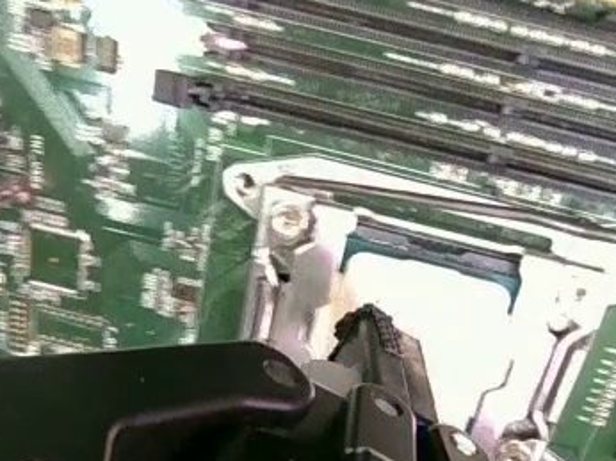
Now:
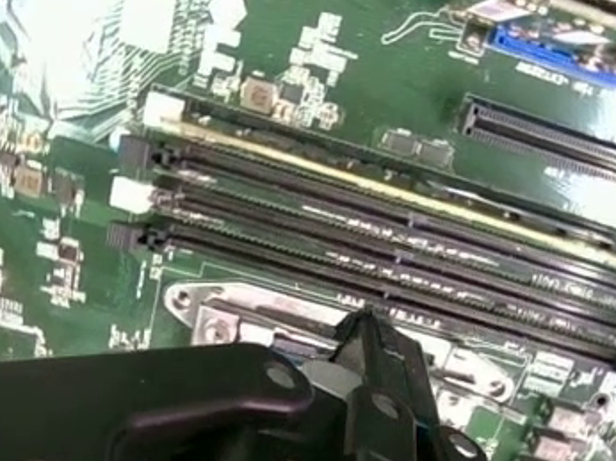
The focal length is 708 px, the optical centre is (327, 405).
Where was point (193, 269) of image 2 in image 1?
[257, 145]
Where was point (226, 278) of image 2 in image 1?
[297, 154]
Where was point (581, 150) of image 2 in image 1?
out of view
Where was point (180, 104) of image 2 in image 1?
out of view
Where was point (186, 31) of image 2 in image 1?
out of view
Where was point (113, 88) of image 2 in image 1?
out of view
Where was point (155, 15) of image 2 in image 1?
out of view
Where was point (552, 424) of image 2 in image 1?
out of view
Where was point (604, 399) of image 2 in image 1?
out of view
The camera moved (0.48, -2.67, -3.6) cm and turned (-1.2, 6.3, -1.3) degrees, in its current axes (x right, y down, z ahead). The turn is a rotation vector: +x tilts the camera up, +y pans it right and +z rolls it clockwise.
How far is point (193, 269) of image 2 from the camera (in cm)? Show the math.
Match in image 1: (257, 145)
Lens distortion: small
Without the rotation = (257, 145) rotated by (1.2, -6.3, 1.3) degrees = (183, 121)
Disparity in y = 121 - 269 = -148 px
Pixels from centre = 121 - 405 = -284 px
Depth = (focal length * move down - pixels from centre * move ahead) / disparity = (708 * (-2.67) - (-284) * (-3.6)) / (-148) = (-1890.36 - 1022.4) / (-148) = -2912.76 / (-148) = 19.7 cm
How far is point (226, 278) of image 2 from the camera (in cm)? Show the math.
Match in image 1: (297, 154)
Lens distortion: small
Without the rotation = (297, 154) rotated by (1.2, -6.3, 1.3) degrees = (224, 133)
Disparity in y = 133 - 278 = -145 px
Pixels from centre = 133 - 405 = -272 px
Depth = (focal length * move down - pixels from centre * move ahead) / disparity = (708 * (-2.67) - (-272) * (-3.6)) / (-145) = (-1890.36 - 979.2) / (-145) = -2869.56 / (-145) = 19.8 cm
